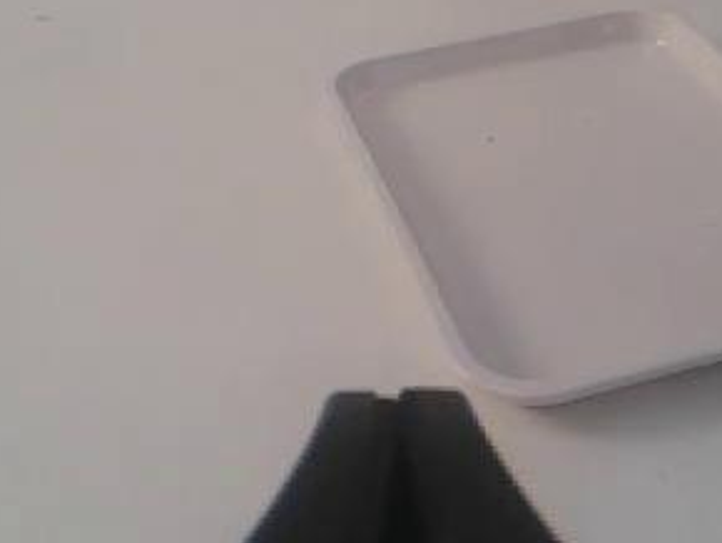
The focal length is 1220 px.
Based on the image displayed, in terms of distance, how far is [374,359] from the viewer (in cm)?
42.1

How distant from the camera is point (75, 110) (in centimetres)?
57.7

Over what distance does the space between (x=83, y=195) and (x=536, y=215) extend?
0.189 m

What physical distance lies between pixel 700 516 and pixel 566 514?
1.49 inches

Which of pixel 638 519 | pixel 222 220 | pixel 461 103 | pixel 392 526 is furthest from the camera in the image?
pixel 461 103

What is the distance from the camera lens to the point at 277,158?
531 mm

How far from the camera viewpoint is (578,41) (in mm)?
595

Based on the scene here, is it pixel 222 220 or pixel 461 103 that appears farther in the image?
pixel 461 103

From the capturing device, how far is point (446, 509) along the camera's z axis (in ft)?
0.308

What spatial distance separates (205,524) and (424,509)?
11.18 inches

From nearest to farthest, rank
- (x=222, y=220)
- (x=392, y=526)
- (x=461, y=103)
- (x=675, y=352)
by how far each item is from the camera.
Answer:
(x=392, y=526) < (x=675, y=352) < (x=222, y=220) < (x=461, y=103)

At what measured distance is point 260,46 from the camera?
2.042 ft

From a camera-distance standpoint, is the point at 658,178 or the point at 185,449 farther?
the point at 658,178

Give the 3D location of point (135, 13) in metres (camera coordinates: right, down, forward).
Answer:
(-0.124, -0.141, 0.662)

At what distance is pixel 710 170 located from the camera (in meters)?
0.502

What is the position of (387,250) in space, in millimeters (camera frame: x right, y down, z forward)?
(10, -8, 468)

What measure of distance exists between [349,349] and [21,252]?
14.7 cm

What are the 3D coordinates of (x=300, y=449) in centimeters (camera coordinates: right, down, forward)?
(-1.9, 5.5, 39.0)

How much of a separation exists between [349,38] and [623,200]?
19.9cm

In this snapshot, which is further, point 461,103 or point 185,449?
point 461,103

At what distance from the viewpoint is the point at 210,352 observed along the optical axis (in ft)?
1.409

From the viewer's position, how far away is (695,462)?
0.377 m
